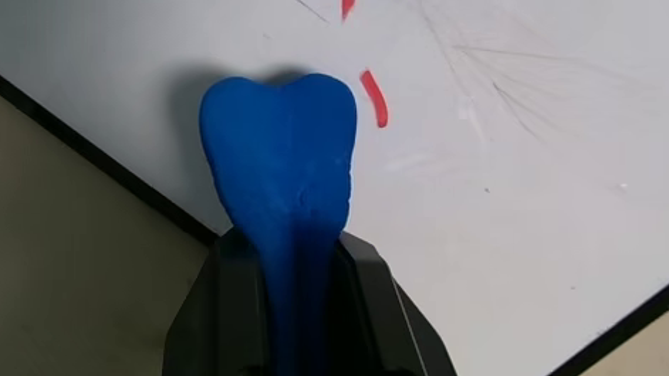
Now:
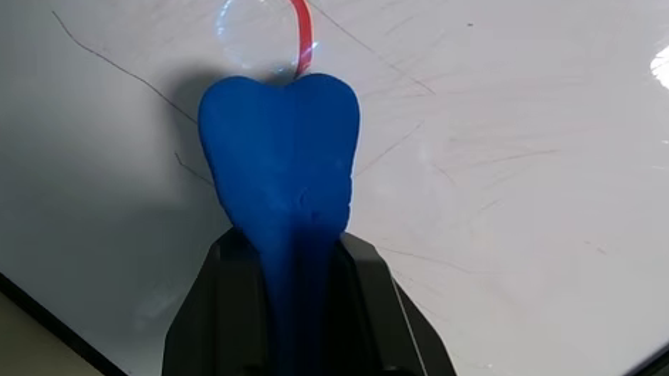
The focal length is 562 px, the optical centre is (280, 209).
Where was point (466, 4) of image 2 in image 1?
out of view
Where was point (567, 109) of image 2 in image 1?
out of view
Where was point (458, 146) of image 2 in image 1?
out of view
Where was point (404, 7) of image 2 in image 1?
out of view
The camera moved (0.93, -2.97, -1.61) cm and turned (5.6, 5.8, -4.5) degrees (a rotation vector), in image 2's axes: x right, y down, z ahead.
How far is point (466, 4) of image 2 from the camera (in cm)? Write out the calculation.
In image 1: out of view, so can't triangulate
Depth by eye ≈ 13.1 cm
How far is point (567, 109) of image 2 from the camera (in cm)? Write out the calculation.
In image 1: out of view, so can't triangulate
Depth by eye ≈ 13.7 cm
